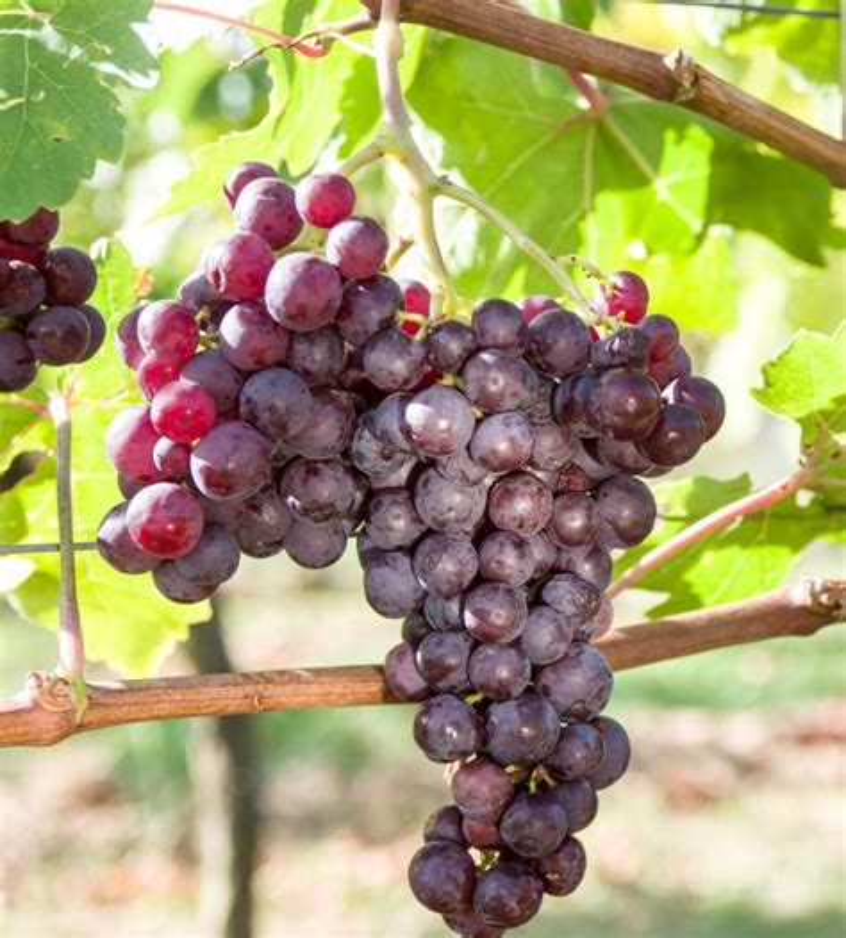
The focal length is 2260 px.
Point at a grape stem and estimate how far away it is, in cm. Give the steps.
Location: (66, 559)
Edges: (59, 394), (77, 715)
Span in pixels = √((77 − 59)² + (715 − 394)²) = 322 px
Physical span ≈ 8.5 cm
Distance = focal length × physical span ÷ span in pixels = 2260 × 8.5 ÷ 322 = 59.7 cm
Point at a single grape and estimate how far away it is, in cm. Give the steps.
Location: (302, 291)
Edges: (290, 254), (315, 329)
Span in pixels = √((315 − 290)² + (329 − 254)²) = 79 px
Physical span ≈ 1.8 cm
Distance = focal length × physical span ÷ span in pixels = 2260 × 1.8 ÷ 79 = 51.5 cm
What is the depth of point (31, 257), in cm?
63.1
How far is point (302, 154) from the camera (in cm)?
74.0
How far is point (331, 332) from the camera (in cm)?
54.0
